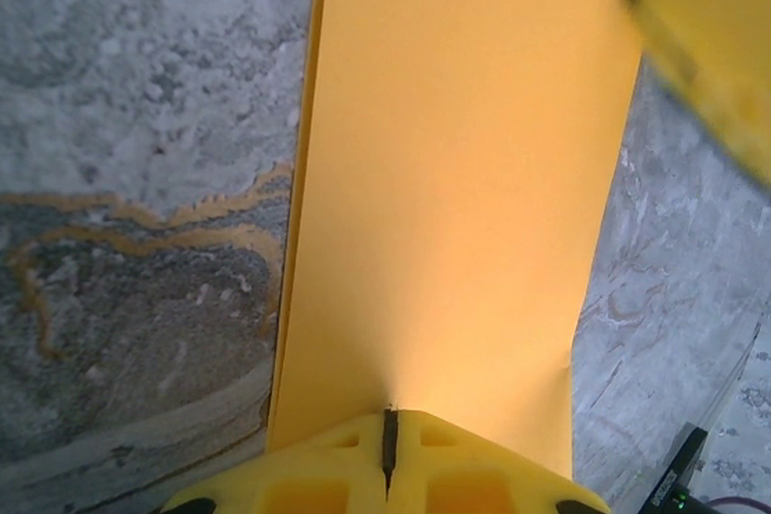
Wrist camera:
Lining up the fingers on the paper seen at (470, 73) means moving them 12 millimetres to the right and 60 millimetres up.
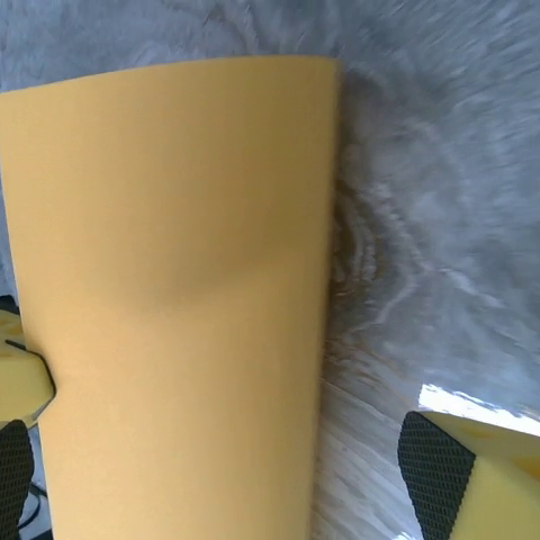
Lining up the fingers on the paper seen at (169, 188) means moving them 11 millimetres to the left and 44 millimetres up.
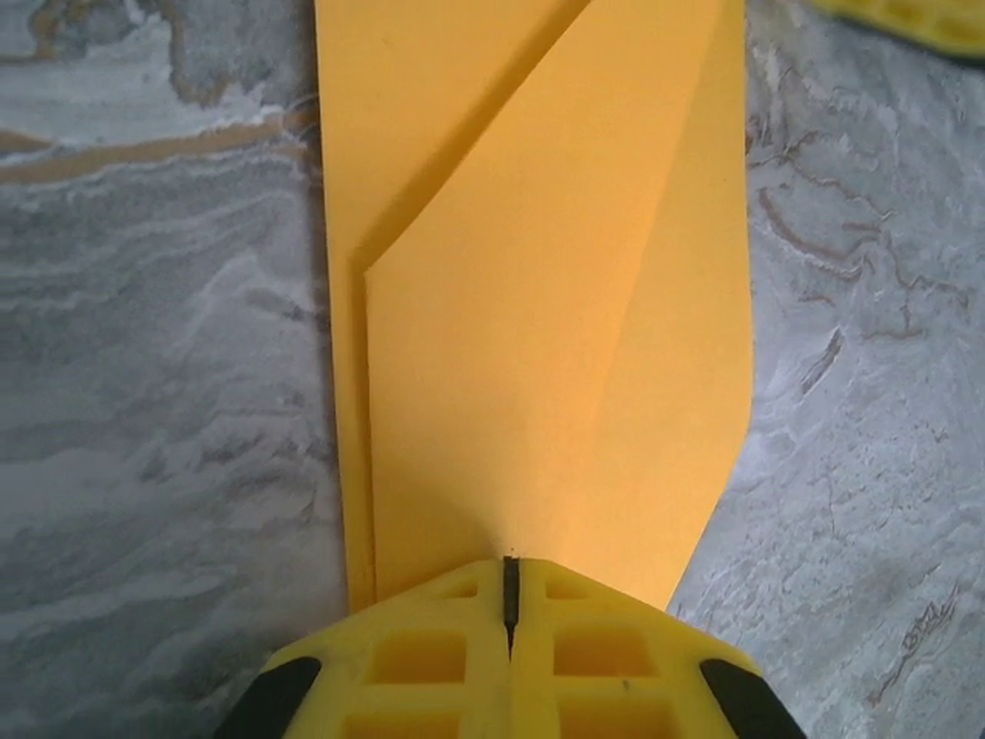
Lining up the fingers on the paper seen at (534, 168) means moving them 4 millimetres to the right and 60 millimetres up.
